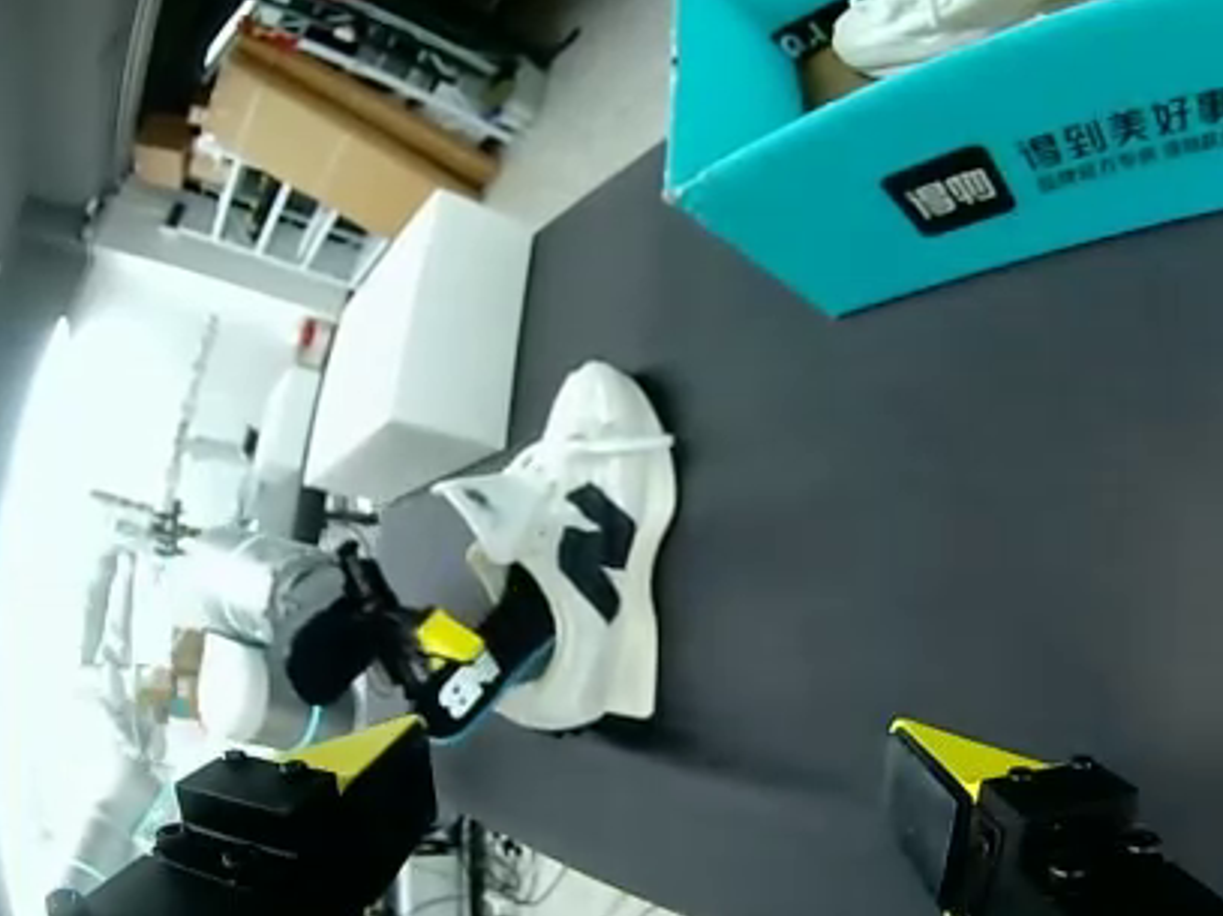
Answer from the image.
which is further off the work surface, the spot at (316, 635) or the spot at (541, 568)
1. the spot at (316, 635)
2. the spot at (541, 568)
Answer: 1.
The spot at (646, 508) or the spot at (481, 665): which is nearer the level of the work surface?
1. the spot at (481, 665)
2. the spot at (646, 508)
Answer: 2.
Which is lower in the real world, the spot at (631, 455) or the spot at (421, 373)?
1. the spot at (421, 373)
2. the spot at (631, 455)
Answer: 2.
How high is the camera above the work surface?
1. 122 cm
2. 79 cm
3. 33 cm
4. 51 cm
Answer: 3.
